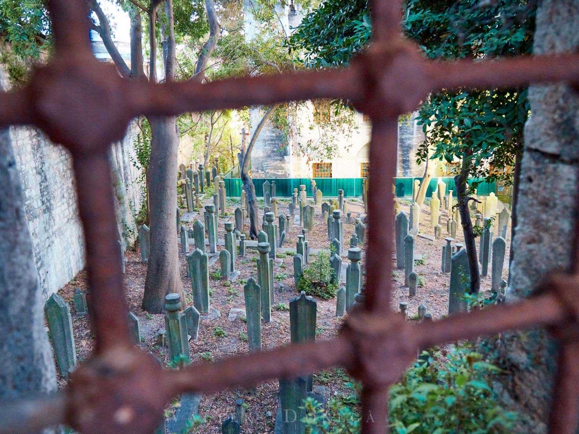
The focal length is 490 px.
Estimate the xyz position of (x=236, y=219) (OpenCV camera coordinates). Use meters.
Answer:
(-1.15, 0.05, 10.53)

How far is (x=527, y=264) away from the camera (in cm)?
147

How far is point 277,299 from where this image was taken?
7.36m

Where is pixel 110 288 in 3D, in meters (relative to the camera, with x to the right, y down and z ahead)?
(-0.26, 0.10, 0.69)

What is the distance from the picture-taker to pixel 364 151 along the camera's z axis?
1934cm

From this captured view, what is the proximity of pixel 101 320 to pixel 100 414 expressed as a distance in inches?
5.0

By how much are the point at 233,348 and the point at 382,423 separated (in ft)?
17.1

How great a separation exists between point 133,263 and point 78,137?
350 inches

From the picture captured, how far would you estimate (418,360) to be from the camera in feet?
7.43

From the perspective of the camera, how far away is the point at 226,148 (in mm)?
19596

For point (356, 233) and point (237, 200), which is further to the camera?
point (237, 200)

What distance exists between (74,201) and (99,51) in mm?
4408

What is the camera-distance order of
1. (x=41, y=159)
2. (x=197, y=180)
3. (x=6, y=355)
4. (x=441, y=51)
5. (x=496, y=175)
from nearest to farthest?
(x=6, y=355) < (x=441, y=51) < (x=496, y=175) < (x=41, y=159) < (x=197, y=180)

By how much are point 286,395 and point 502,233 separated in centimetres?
725

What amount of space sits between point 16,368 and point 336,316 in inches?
229

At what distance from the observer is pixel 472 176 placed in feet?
17.8

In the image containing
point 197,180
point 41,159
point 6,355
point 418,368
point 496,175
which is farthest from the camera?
point 197,180

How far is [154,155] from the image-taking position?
7.12m

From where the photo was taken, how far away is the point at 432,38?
4.37 metres

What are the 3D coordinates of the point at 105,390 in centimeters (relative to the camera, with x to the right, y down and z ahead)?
(-25, 24, 66)

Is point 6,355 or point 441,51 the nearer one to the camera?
point 6,355

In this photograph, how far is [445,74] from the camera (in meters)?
0.81

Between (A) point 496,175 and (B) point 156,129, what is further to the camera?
(B) point 156,129
